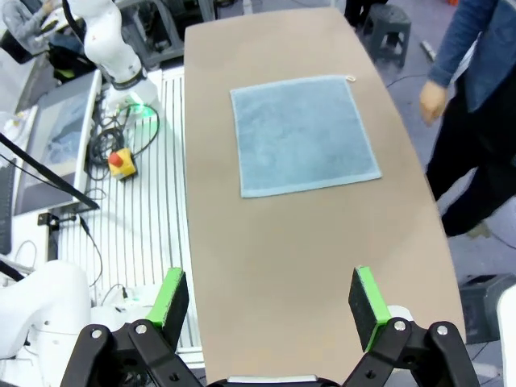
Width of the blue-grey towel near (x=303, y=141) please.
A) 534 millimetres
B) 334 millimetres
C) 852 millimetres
B
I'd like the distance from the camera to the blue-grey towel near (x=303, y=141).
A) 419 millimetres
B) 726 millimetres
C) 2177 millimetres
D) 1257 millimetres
B
